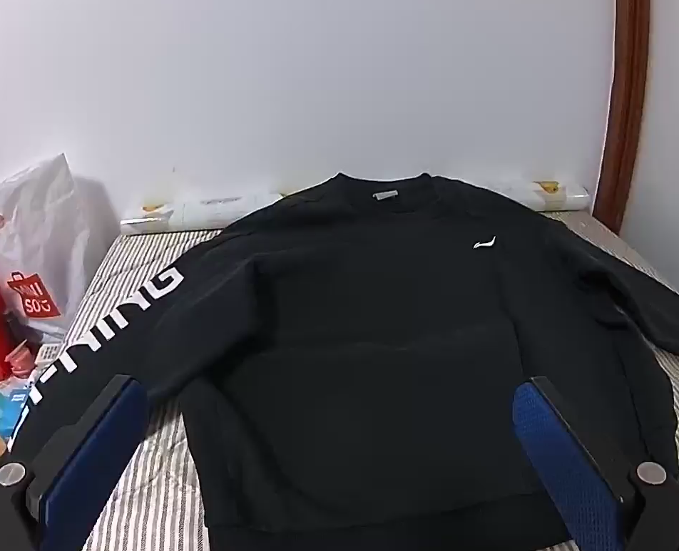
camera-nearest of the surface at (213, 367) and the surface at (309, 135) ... the surface at (213, 367)
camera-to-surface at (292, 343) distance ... 46.3 cm
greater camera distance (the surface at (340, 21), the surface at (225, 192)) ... the surface at (225, 192)
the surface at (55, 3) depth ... 50.0 cm
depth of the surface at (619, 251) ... 63.7 cm
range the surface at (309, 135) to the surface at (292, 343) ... 37.7 cm
